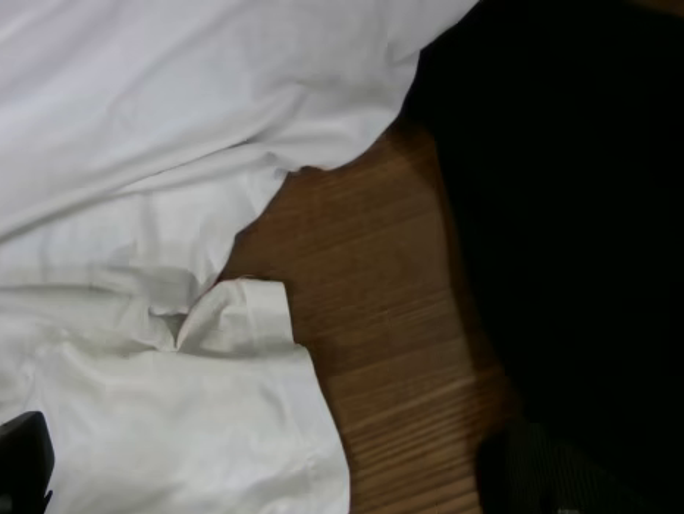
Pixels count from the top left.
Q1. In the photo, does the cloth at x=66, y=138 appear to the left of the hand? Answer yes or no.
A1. yes

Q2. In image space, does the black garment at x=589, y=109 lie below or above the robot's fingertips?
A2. above

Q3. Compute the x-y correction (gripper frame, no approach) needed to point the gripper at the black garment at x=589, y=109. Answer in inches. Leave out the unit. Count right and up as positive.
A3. 6.6, 1.6

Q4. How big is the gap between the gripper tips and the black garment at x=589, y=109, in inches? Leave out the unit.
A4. 10.6

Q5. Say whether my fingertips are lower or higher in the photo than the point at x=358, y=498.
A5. higher

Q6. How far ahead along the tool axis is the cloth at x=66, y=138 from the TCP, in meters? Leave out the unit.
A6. 0.205

